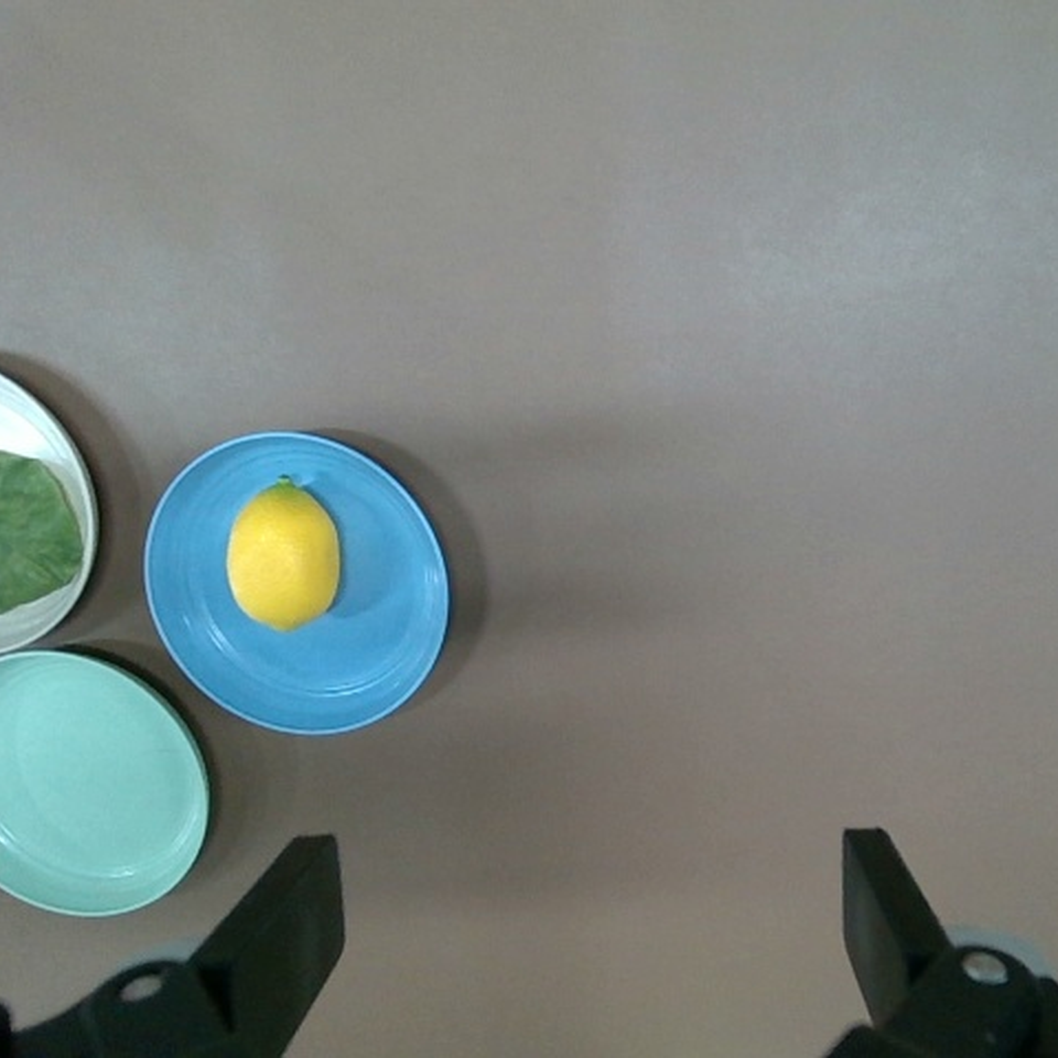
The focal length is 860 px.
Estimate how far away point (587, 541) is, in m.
0.54
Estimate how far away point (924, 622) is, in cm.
53.3
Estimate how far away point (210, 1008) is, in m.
0.10
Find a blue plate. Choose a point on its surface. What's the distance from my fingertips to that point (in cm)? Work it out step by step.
Where the fingertips would meet: at (595, 843), depth ≈ 16.4 cm
Blue plate: at (325, 677), depth ≈ 56.2 cm
Ahead = object depth − fingertip depth = 56.2 − 16.4 = 39.8 cm
Right of the fingertips ≈ -20.4 cm
Down from the fingertips ≈ 3.6 cm
Distance = √(ahead² + right² + down²) = √(39.8² + (-20.4)² + 3.6²) = 44.9 cm
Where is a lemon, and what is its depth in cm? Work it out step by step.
Pixel: (281, 560)
Edge pixels: (238, 513), (330, 605)
Apparent size = √((330 − 238)² + (605 − 513)²) = 130 px
Actual size ≈ 7.5 cm
Depth = focal length × actual size / apparent size = 860 × 7.5 / 130 = 49.6 cm
